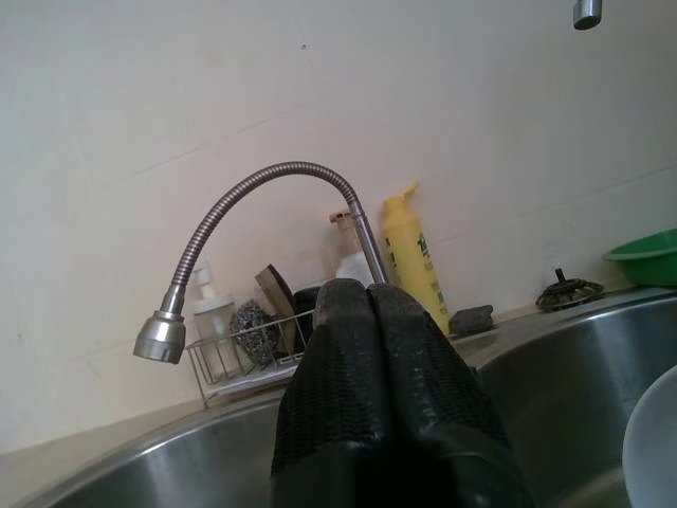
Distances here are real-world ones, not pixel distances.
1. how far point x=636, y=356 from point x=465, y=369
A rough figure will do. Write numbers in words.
forty-six centimetres
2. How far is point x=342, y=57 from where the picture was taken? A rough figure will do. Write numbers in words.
fifty-eight centimetres
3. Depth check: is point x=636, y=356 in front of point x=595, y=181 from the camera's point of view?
yes
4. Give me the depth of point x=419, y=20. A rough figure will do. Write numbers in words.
fifty-six centimetres
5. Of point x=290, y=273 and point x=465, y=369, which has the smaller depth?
point x=465, y=369
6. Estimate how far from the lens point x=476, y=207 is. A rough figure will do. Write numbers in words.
fifty-five centimetres
